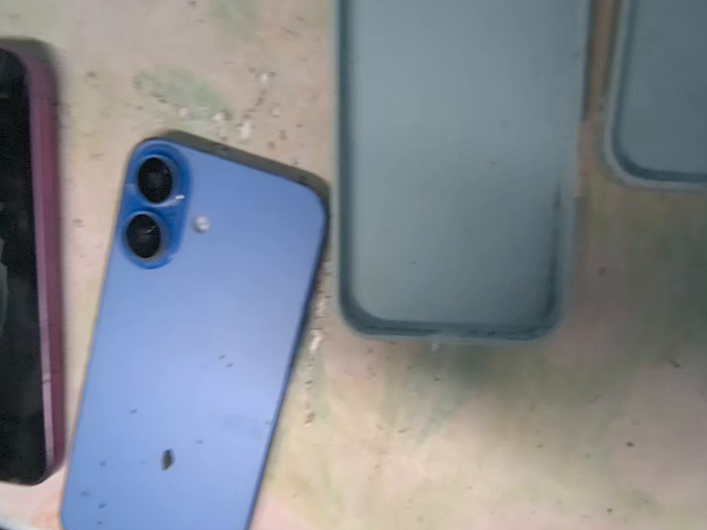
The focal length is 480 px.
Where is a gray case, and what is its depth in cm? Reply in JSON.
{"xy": [464, 26], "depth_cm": 15.0}
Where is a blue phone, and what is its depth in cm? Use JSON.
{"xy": [219, 235], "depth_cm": 16.3}
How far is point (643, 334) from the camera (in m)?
0.16
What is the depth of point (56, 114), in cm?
16.9
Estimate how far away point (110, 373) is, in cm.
17.7
